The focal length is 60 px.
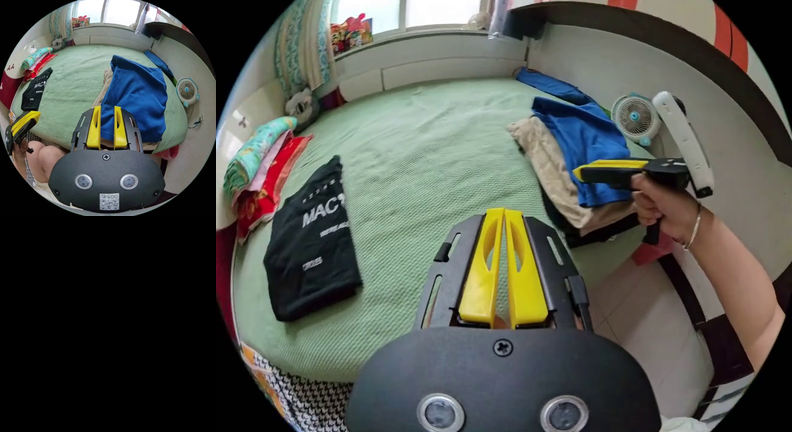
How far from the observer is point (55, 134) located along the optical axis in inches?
9.33

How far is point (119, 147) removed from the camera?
0.06 meters

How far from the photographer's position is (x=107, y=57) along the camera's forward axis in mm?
564

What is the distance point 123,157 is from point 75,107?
1.058 ft

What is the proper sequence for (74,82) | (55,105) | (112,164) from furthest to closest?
(74,82) > (55,105) > (112,164)

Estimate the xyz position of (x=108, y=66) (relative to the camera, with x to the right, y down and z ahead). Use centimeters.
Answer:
(0.6, -35.7, 45.7)

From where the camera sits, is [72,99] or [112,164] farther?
[72,99]

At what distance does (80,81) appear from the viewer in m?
0.37

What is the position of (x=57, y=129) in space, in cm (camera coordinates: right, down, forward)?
(-25.8, 9.9, 24.5)

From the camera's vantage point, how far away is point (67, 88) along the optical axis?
0.34 meters

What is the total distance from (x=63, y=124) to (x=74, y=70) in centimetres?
41.4

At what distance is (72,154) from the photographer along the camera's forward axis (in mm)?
44

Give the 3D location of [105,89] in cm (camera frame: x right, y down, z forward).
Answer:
(-1.1, -7.1, 22.0)

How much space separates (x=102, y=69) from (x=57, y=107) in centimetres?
41.8

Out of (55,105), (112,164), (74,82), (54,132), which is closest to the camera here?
(112,164)

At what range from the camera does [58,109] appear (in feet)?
0.94

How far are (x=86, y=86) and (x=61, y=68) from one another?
1.420 feet

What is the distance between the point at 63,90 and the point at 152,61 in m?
1.25

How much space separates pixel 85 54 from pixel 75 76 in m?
0.48

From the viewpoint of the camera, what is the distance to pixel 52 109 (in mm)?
280

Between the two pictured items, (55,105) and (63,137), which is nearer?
(63,137)

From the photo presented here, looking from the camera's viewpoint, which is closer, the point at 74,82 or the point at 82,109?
the point at 82,109

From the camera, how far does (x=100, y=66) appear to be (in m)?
0.45
